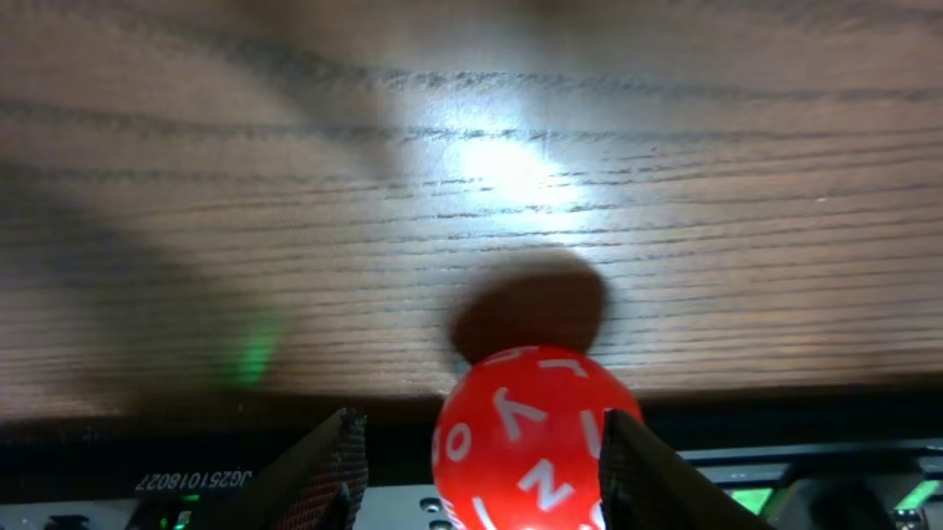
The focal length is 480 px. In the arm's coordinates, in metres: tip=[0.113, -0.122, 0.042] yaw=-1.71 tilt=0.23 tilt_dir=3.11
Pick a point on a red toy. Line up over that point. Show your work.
Red toy: pixel (519, 426)
Spot straight below the gripper: (468, 261)
Offset right in the picture ≈ 0.012 m
Offset up in the picture ≈ -0.021 m
Picture right, in the arm's axes = (cos(yaw), sin(yaw)) = (cos(-1.71), sin(-1.71)) = (-0.139, -0.990)
Picture up, in the arm's axes = (-sin(yaw), cos(yaw)) = (0.990, -0.139)
Move = offset right · picture right + offset up · picture up = 0.012 · (-0.139, -0.990) + (-0.021) · (0.990, -0.139) = (-0.022, -0.009) m
Target = tip + move = (0.113, -0.122) + (-0.022, -0.009) = (0.091, -0.131) m
Length of the move = √((-0.022)² + (-0.009)²) = 0.024 m
Already lined up (within 0.02 m)? 0.024 ≥ 0.02, so no
